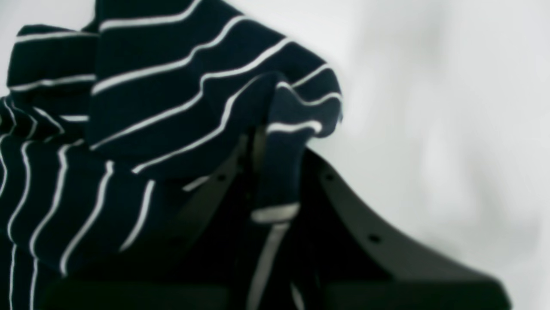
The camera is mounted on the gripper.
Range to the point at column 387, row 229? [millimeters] ~62 millimeters
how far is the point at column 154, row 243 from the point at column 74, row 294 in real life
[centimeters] ~1.9 centimeters
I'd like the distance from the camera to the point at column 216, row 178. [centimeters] ~8.4 centimeters
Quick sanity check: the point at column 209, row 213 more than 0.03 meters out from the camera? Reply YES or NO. YES
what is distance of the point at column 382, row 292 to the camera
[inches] ~1.5 inches
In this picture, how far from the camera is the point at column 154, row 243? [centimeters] ~5.6 centimeters
